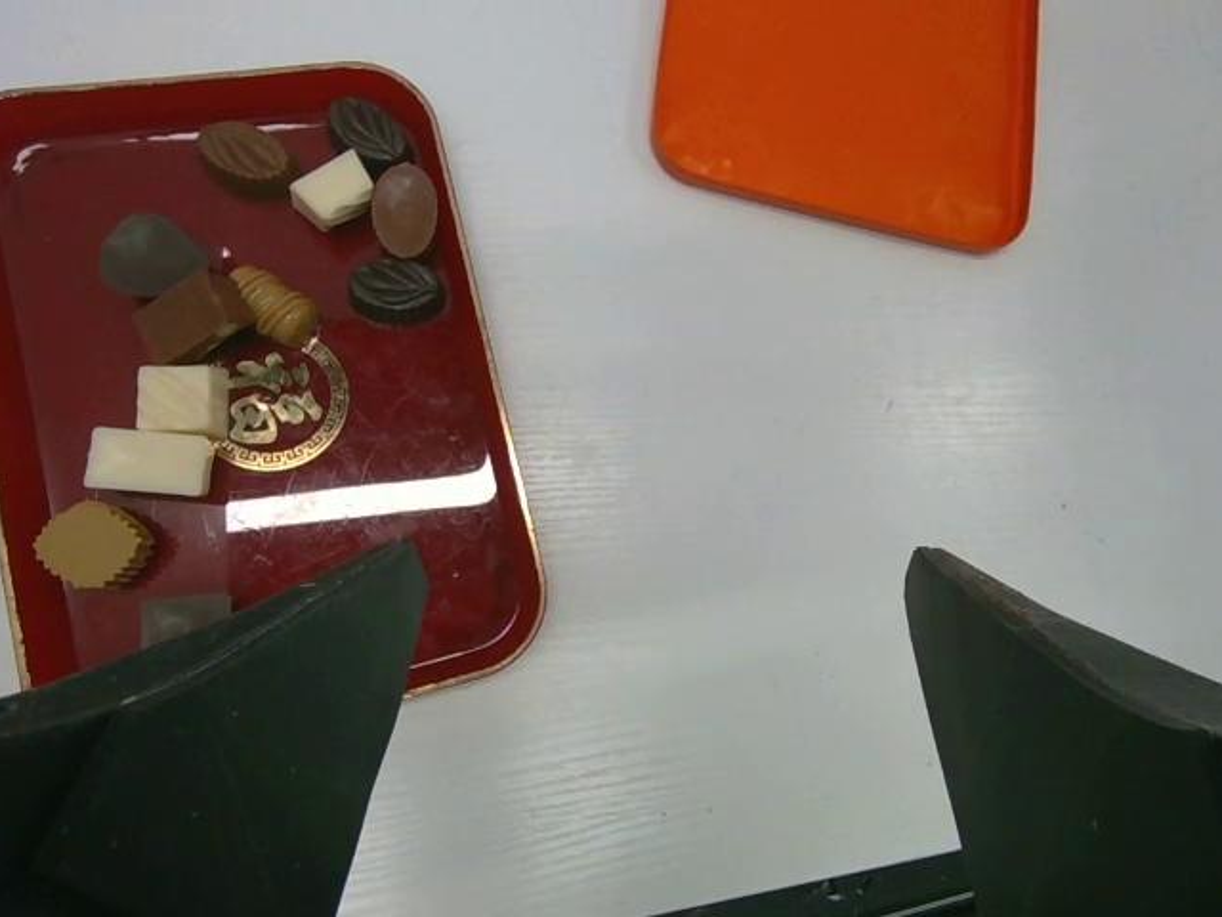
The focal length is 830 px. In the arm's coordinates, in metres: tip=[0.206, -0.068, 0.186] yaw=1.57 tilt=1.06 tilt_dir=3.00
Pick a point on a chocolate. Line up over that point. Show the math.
Chocolate: at (149, 256)
Spot straight below the gripper: (573, 580)
Offset right in the picture ~ -0.153 m
Offset up in the picture ~ 0.109 m
Picture right, in the arm's axes = (cos(yaw), sin(yaw)) = (cos(1.57), sin(1.57)) = (0.001, 1.000)
Picture up, in the arm's axes = (-sin(yaw), cos(yaw)) = (-1.000, 0.001)
Move = offset right * picture right + offset up * picture up = -0.153 * (0.001, 1.000) + 0.109 * (-1.000, 0.001) = (-0.109, -0.153) m
Target = tip + move = (0.206, -0.068) + (-0.109, -0.153) = (0.097, -0.221) m
Distance to move = sqrt((-0.109)**2 + (-0.153)**2) = 0.188 m
Lined up before moving (within 0.02 m)? 0.188 >= 0.02, so no
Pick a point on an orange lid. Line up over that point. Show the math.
Orange lid: at (841, 106)
Spot straight below the gripper: (573, 580)
Offset right in the picture ~ 0.118 m
Offset up in the picture ~ 0.221 m
Picture right, in the arm's axes = (cos(yaw), sin(yaw)) = (cos(1.57), sin(1.57)) = (0.001, 1.000)
Picture up, in the arm's axes = (-sin(yaw), cos(yaw)) = (-1.000, 0.001)
Move = offset right * picture right + offset up * picture up = 0.118 * (0.001, 1.000) + 0.221 * (-1.000, 0.001) = (-0.221, 0.118) m
Target = tip + move = (0.206, -0.068) + (-0.221, 0.118) = (-0.015, 0.050) m
Distance to move = sqrt((-0.221)**2 + 0.118**2) = 0.251 m
Lined up before moving (within 0.02 m)? 0.251 >= 0.02, so no
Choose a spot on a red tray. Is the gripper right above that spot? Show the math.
Red tray: at (65, 157)
Spot straight below the gripper: (573, 580)
Offset right in the picture ~ -0.192 m
Offset up in the picture ~ 0.153 m
Picture right, in the arm's axes = (cos(yaw), sin(yaw)) = (cos(1.57), sin(1.57)) = (0.001, 1.000)
Picture up, in the arm's axes = (-sin(yaw), cos(yaw)) = (-1.000, 0.001)
Move = offset right * picture right + offset up * picture up = -0.192 * (0.001, 1.000) + 0.153 * (-1.000, 0.001) = (-0.153, -0.192) m
Target = tip + move = (0.206, -0.068) + (-0.153, -0.192) = (0.053, -0.260) m
Distance to move = sqrt((-0.153)**2 + (-0.192)**2) = 0.246 m
Lined up (within 0.02 m)? 0.246 >= 0.02, so no
